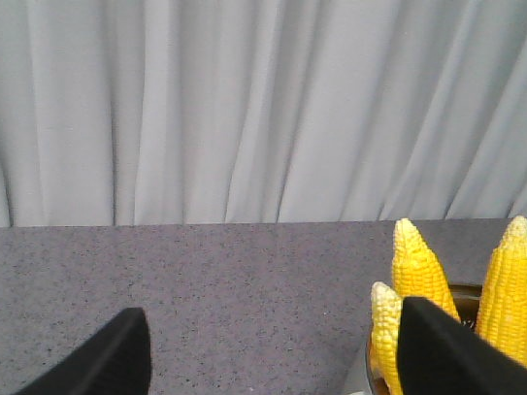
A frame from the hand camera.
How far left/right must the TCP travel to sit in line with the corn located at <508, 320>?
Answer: right: 20.2 centimeters
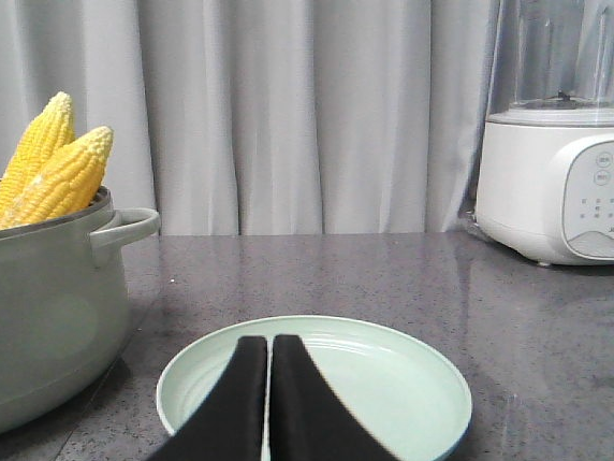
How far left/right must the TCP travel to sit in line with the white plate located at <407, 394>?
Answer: right: 9.4 centimeters
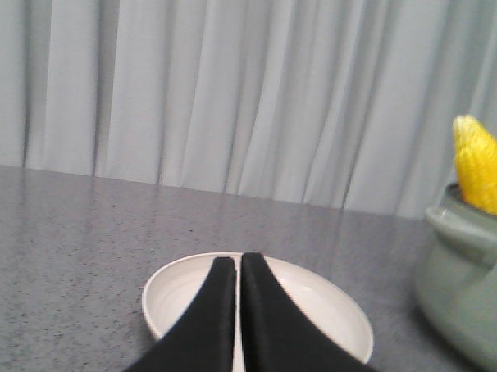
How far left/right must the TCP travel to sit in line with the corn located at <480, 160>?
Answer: right: 23.1 centimeters
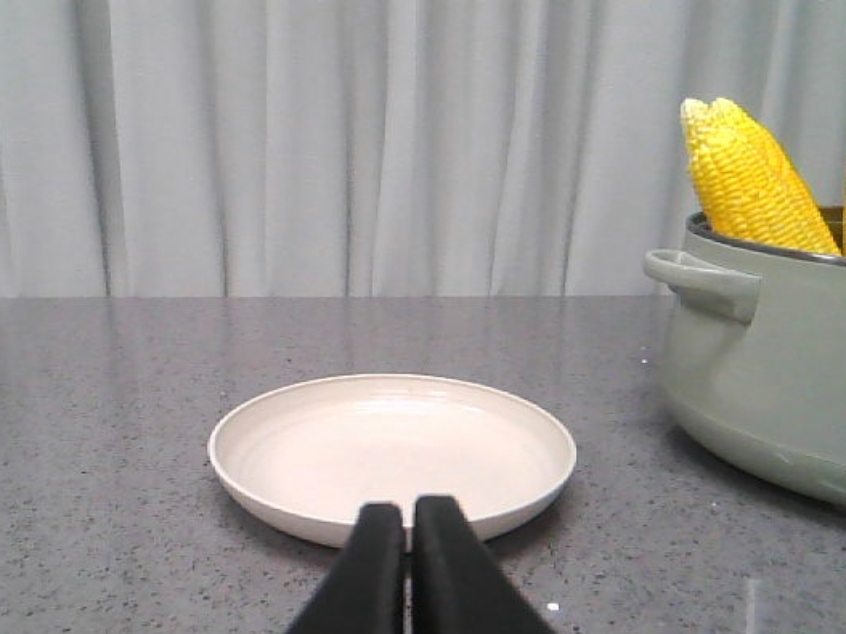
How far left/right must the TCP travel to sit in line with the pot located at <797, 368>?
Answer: right: 20.0 centimeters
